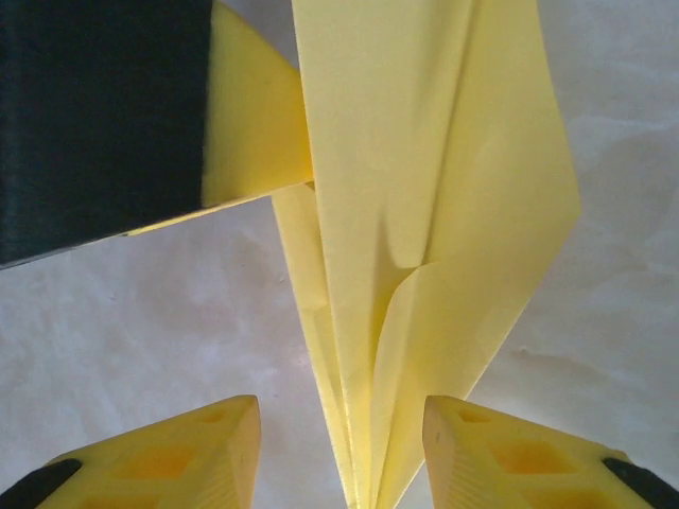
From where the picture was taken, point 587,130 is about 110 millimetres away.
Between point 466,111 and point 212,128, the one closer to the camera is point 212,128.
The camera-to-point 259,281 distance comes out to 163 millimetres.
